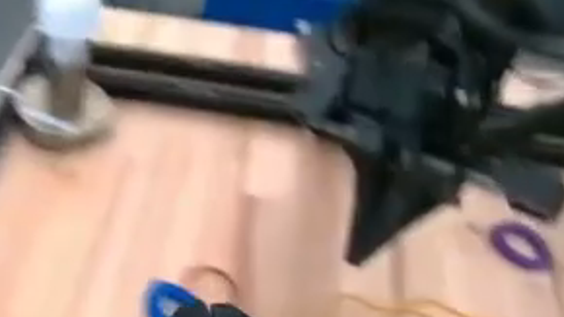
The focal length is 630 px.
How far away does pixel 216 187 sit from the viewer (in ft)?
2.002

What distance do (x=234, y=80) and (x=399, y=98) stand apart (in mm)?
344

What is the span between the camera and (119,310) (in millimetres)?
484

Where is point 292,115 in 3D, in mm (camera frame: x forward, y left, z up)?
(699, -8, 44)

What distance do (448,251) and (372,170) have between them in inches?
8.14

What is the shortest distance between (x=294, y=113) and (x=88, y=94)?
220 mm

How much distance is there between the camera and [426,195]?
1.403 feet

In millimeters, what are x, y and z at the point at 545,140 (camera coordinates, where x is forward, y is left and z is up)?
(730, -268, 15)

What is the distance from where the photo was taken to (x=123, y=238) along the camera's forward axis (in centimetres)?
54.1

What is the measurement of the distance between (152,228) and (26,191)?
128mm

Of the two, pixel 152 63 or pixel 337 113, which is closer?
pixel 337 113

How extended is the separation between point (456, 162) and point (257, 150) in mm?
277

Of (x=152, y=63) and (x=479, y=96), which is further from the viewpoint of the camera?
(x=152, y=63)

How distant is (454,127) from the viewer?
0.415 meters

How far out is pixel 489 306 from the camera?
1.852 ft

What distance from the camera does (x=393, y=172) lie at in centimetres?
43.2

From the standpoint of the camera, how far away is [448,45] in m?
0.408

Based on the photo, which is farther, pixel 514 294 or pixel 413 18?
pixel 514 294

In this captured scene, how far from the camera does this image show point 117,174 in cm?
59.9

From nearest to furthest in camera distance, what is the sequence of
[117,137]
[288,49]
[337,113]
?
[337,113], [117,137], [288,49]

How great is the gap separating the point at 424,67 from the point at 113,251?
29.2 centimetres

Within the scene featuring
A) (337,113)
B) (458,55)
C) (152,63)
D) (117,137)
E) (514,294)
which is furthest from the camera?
(152,63)

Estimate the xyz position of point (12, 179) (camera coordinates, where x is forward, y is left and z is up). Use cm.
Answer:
(56.9, 25.7, -1.9)
